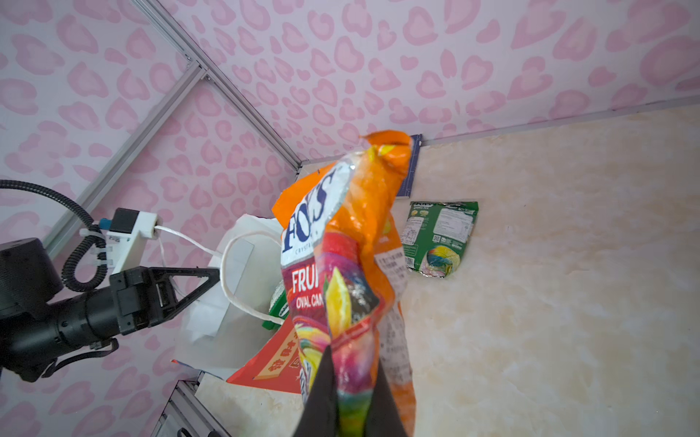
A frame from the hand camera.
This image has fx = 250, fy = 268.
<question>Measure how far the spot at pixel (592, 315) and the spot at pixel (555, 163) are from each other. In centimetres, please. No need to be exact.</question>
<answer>25</answer>
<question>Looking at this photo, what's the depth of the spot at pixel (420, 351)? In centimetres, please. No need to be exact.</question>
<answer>40</answer>
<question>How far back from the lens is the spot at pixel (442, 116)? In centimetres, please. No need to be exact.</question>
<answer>58</answer>
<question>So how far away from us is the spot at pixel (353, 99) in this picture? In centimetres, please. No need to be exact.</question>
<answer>63</answer>
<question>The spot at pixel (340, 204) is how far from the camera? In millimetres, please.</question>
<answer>81</answer>
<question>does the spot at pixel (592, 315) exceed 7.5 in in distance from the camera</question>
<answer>Yes</answer>
